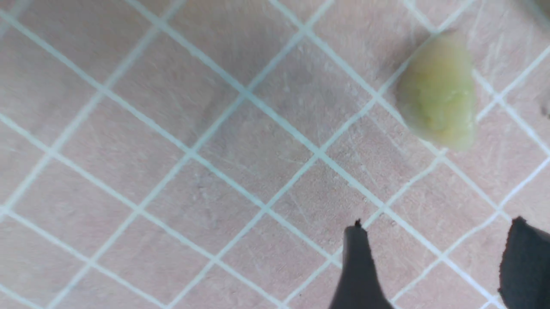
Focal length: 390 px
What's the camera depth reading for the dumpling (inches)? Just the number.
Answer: 6.7
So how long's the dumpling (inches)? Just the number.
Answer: 2.1
